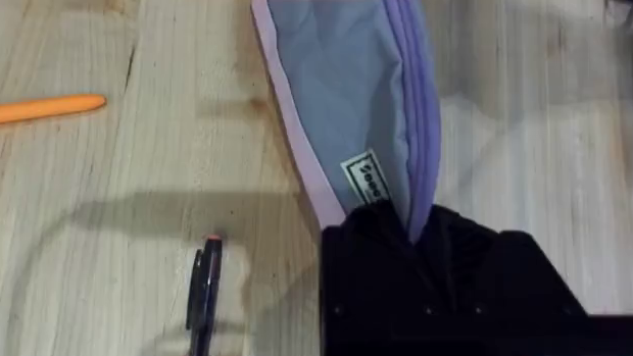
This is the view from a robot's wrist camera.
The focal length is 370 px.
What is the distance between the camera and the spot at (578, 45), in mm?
Roughly 329 mm from the viewpoint.
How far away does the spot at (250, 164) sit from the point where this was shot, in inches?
Depth: 9.7 in.
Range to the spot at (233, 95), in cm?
Looks like 25.3 cm.
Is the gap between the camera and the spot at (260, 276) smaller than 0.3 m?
Yes
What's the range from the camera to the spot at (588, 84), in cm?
About 32.4 cm.
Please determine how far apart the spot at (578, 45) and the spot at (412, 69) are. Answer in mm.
I get 249 mm.
